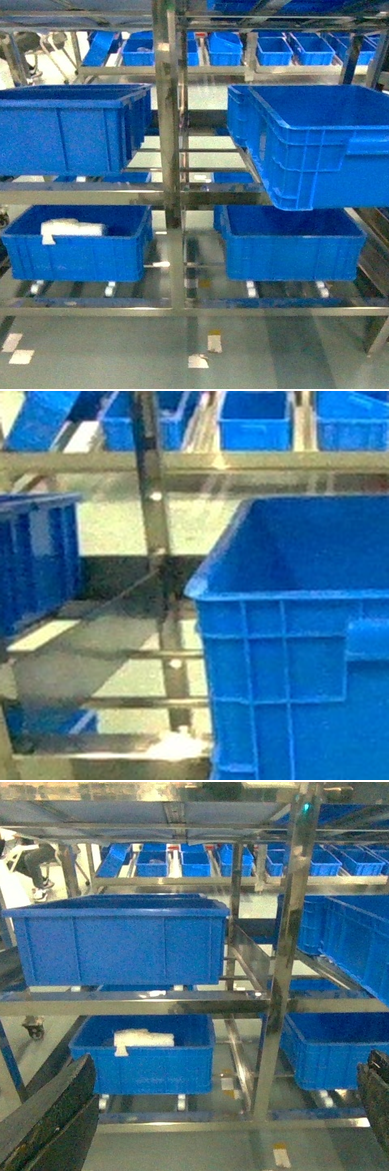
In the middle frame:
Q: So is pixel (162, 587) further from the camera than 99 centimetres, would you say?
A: Yes.
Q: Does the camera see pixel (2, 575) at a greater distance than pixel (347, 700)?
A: Yes.
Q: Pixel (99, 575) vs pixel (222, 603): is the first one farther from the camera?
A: Yes.
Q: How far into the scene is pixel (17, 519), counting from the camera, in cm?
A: Approximately 114.3 centimetres.
